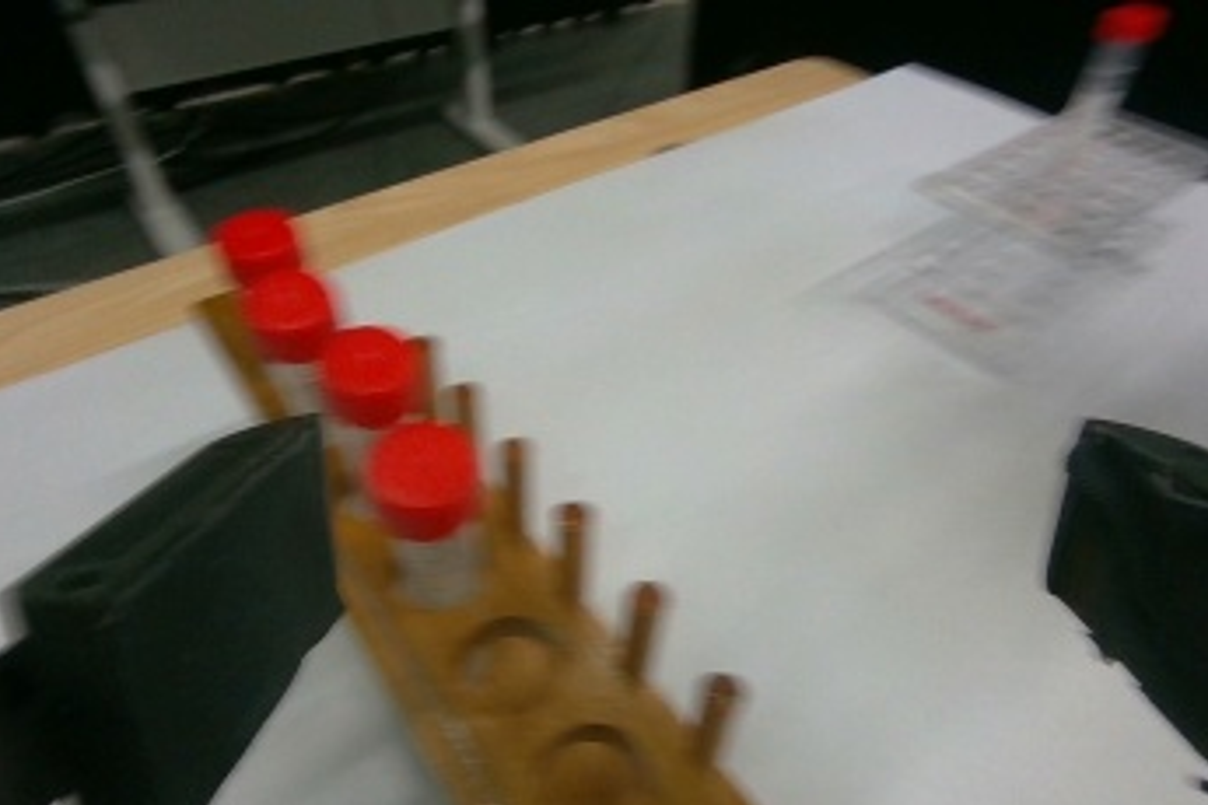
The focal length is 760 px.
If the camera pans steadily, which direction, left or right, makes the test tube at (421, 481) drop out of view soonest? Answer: right
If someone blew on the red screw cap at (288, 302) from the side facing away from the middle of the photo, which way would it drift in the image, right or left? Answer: right
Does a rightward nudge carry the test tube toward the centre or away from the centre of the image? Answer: toward the centre
